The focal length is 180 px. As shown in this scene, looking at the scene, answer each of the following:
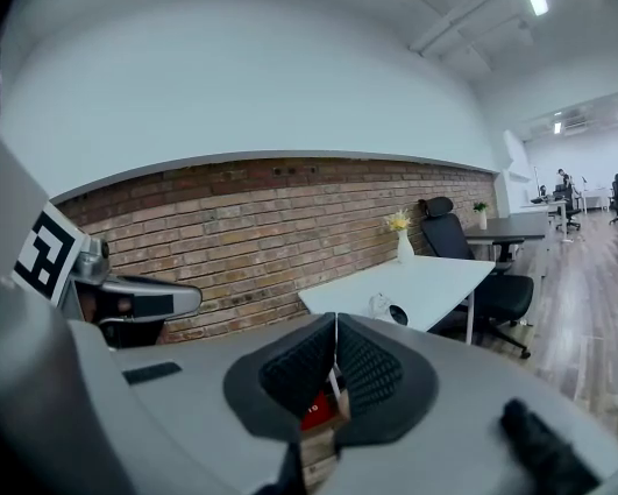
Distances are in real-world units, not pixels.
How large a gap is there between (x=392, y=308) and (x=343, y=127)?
0.89 m

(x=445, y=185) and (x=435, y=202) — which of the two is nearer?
(x=435, y=202)

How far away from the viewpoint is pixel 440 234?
1.02 metres

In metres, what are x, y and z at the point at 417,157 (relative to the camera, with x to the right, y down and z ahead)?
(0.755, -0.630, 0.990)

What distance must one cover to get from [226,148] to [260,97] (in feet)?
1.05

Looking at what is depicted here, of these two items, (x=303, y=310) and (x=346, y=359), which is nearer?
(x=346, y=359)

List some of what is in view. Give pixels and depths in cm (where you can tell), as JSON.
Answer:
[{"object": "umbrella", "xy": [382, 308], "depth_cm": 45.6}, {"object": "black office chair", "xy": [474, 256]}]

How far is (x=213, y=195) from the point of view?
0.77 metres

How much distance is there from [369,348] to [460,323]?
171.7 cm

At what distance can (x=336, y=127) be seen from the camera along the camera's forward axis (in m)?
0.79

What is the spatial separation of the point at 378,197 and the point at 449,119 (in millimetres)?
1331

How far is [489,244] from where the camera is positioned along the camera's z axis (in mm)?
946

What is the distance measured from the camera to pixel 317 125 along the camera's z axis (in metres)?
0.76

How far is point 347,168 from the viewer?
96.4 centimetres

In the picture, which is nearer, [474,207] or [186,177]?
[186,177]

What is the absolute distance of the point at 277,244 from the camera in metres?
0.87

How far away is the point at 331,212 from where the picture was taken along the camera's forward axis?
0.95 meters

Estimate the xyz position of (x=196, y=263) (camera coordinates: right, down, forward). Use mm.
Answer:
(-525, 83, 769)
